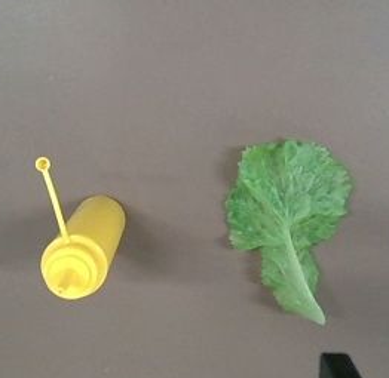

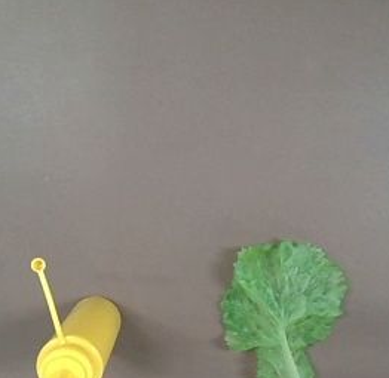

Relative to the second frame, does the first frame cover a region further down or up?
down
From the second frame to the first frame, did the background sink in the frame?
no
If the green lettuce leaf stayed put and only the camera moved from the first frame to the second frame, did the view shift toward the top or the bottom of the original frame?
the top
